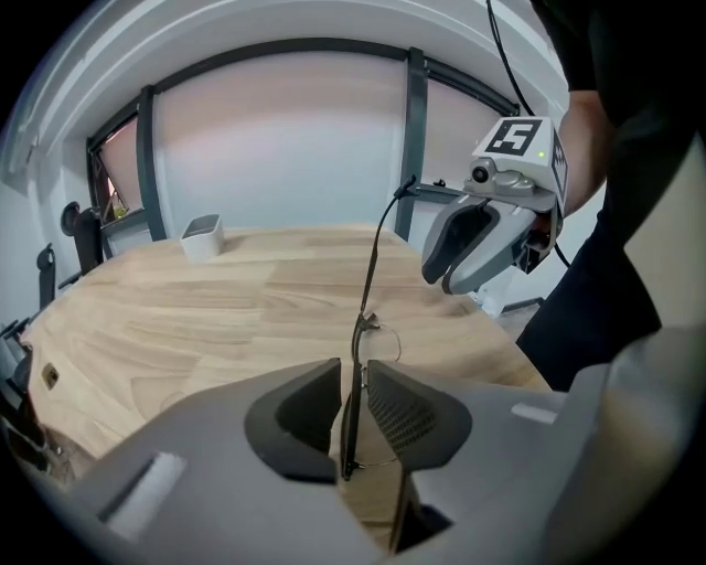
From where the camera is, is pixel 237,241 the more distant one compared to pixel 404,347? Reply YES or NO.

YES

Between the counter at 209,321 and pixel 420,292, which is at greater depth?

Pixel 420,292

Where along the depth axis is pixel 374,136, counting from the camera (centimeters)? Round it. Say it as you would aloud.

Seventy-eight centimetres

